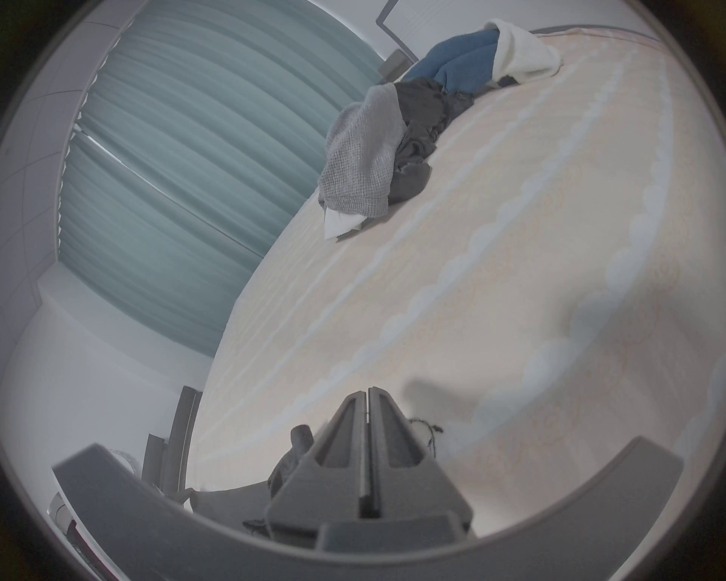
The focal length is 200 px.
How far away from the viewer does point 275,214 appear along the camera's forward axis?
4.367ft

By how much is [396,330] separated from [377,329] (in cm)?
1.8

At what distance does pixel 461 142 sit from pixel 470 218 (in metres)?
0.143

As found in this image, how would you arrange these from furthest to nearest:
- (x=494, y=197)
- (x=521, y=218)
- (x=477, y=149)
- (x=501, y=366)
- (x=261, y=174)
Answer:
(x=261, y=174) > (x=477, y=149) > (x=494, y=197) > (x=521, y=218) > (x=501, y=366)

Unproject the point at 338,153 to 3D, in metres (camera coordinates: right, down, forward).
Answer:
(-0.026, -0.147, 0.183)

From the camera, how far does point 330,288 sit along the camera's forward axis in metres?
0.234

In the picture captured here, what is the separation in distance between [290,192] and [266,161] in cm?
28.1

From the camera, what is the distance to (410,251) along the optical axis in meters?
0.162

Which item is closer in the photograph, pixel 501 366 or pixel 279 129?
pixel 501 366

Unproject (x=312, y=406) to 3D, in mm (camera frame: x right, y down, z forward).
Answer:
(-44, 101, 153)

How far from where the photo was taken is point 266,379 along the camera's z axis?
0.248 meters

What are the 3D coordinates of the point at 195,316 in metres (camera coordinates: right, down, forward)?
(-1.789, 0.274, 1.690)

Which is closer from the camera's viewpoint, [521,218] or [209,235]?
[521,218]

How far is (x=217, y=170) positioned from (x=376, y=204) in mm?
1534

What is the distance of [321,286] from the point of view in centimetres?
25.5

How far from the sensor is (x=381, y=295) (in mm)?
161

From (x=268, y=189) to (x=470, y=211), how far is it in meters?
1.475

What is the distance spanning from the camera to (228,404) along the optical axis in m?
0.336

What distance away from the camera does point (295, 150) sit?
43.84 inches

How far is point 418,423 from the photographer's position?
89 mm

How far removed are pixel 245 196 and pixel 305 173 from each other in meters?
0.467

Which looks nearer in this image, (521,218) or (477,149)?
(521,218)

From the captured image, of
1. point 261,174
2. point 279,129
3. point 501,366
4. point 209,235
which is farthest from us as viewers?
point 209,235
